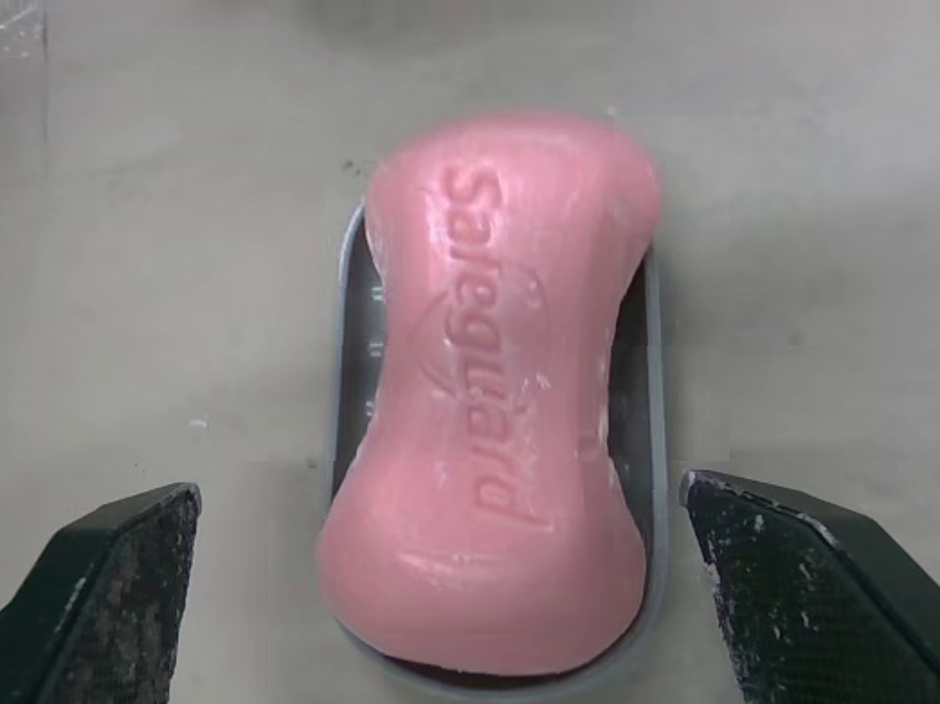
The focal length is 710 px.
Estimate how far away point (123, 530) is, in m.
0.075
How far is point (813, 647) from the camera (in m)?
0.072
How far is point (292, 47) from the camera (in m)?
0.153
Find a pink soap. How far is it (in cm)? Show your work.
Position in the image: (501, 460)
Edges: (478, 671), (498, 119)
Size in pixels = √((498 - 478)² + (671 - 119)²) = 552 px
Real size ≈ 7.8 cm
Depth = focal length · real size / size in pixels = 710 · 7.8 / 552 = 10.0 cm
